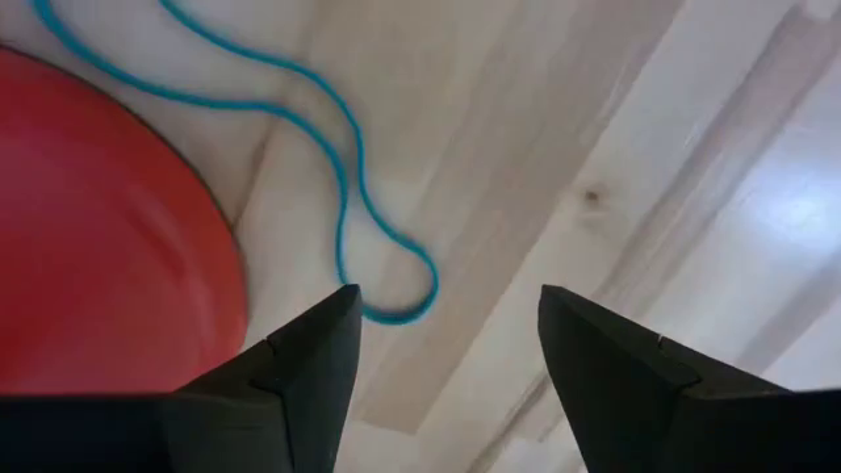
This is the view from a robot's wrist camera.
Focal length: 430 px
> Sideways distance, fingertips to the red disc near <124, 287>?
90 mm to the left.
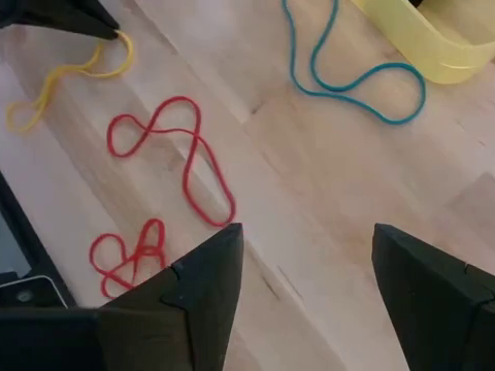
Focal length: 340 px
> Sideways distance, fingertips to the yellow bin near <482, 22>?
103 mm to the right.
